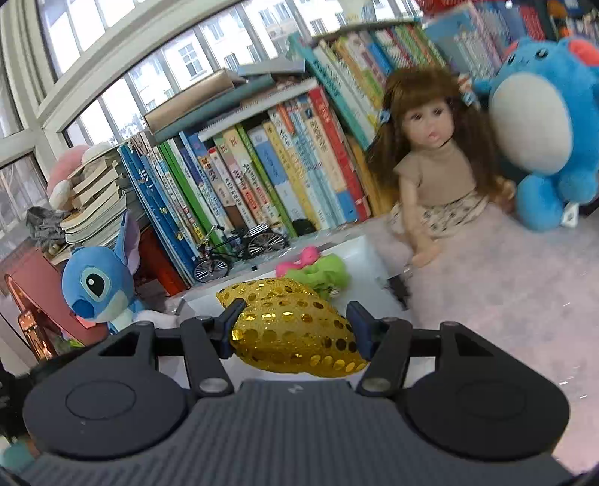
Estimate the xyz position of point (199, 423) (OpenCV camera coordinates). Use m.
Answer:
(-0.020, 0.038, 0.046)

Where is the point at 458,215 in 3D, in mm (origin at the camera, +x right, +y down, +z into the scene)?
(223, -33, 336)

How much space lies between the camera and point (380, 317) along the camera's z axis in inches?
10.62

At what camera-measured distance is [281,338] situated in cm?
12.5

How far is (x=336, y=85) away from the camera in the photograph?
0.395 m

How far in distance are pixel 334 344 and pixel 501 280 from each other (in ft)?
0.748

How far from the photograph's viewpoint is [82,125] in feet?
2.130

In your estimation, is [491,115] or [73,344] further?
[73,344]

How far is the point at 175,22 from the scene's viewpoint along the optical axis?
44.2 centimetres

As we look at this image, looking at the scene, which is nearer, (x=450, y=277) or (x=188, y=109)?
(x=450, y=277)

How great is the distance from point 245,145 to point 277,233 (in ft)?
0.505

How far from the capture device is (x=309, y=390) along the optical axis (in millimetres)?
59

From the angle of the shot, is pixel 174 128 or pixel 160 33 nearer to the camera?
pixel 174 128

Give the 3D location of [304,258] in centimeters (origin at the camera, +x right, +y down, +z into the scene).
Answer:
(1.1, 2.4, 35.8)

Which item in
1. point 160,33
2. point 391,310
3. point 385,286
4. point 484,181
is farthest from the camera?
point 160,33

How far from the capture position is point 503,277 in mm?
238

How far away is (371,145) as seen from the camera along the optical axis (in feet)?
1.172

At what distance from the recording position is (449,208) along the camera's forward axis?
340 millimetres

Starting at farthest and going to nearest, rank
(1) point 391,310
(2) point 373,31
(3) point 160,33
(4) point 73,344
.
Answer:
(3) point 160,33, (4) point 73,344, (2) point 373,31, (1) point 391,310

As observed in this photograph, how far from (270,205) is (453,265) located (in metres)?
0.310

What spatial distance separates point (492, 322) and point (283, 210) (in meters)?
0.374

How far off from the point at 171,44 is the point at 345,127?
0.542m

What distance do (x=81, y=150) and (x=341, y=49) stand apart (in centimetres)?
58.1
